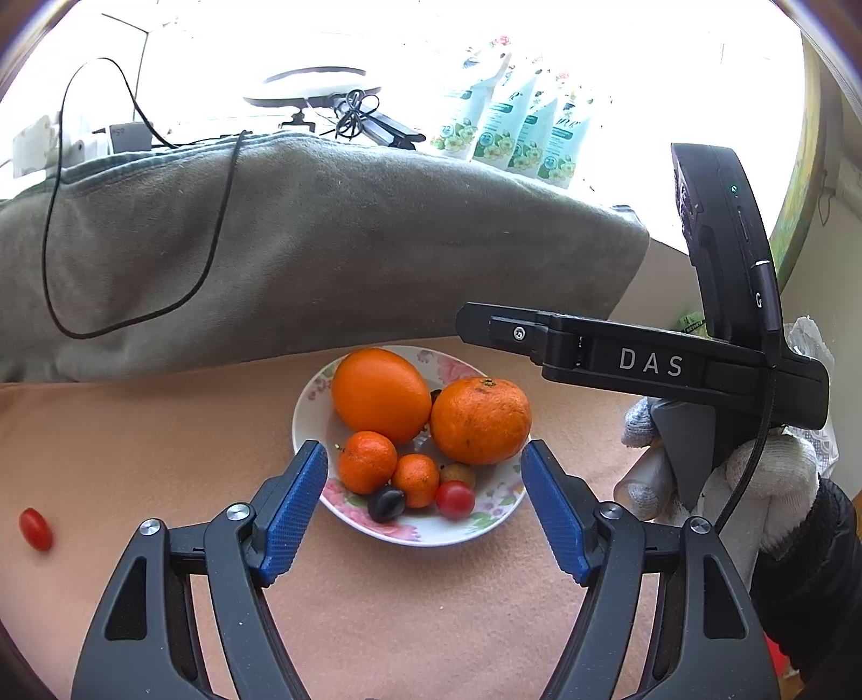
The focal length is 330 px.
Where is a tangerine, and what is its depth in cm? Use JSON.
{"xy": [381, 394], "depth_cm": 21.6}
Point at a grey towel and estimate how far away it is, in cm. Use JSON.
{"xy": [345, 244], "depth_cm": 22.0}
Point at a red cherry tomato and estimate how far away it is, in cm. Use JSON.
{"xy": [456, 499], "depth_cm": 18.8}
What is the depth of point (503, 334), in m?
0.126
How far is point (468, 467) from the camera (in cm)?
22.0
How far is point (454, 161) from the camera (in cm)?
23.7
